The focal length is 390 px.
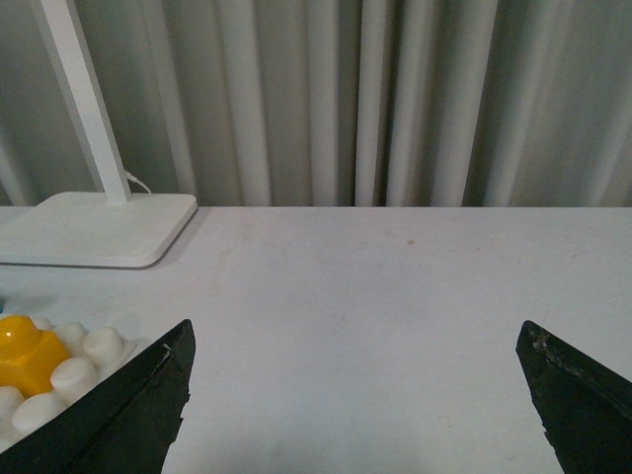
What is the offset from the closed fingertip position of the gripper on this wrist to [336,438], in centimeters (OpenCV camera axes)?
(0.5, 10.6, 15.4)

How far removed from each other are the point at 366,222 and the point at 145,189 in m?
0.32

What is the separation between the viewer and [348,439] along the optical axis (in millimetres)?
254

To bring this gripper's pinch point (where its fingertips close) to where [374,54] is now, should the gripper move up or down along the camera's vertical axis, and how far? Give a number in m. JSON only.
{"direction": "up", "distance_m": 0.246}

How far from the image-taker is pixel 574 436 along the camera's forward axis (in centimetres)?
8.1

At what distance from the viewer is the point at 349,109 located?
527 millimetres

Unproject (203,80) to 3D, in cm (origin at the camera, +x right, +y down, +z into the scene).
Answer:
(-15.1, -21.7, 52.7)

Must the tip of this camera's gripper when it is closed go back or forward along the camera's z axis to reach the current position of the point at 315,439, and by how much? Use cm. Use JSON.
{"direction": "forward", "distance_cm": 15.4}

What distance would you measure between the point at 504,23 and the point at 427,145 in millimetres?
167

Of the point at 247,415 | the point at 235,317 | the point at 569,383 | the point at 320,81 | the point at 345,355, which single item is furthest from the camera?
the point at 320,81

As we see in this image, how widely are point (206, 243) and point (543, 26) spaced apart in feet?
1.51

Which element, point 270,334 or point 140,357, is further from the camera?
point 270,334

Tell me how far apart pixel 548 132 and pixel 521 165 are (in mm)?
58

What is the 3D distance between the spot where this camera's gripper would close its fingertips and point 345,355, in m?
0.23

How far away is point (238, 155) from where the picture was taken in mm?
567

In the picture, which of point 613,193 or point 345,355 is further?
point 613,193

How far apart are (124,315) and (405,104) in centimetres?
39.9

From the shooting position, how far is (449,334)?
0.33 metres

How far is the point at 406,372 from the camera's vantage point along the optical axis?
30.0 cm

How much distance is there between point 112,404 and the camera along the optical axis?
6.9 cm

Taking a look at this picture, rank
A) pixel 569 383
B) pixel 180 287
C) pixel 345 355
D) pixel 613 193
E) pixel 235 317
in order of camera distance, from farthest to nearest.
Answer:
pixel 613 193 → pixel 180 287 → pixel 235 317 → pixel 345 355 → pixel 569 383

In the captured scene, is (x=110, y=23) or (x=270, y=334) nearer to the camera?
(x=270, y=334)

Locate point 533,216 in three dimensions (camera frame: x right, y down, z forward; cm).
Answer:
(28.9, -3.3, 51.9)

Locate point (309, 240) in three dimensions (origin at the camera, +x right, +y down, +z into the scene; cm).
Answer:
(-0.8, -0.2, 47.3)

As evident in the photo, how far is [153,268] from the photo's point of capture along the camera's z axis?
1.395 ft

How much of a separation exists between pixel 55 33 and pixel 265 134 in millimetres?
255

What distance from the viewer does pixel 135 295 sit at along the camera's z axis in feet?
1.27
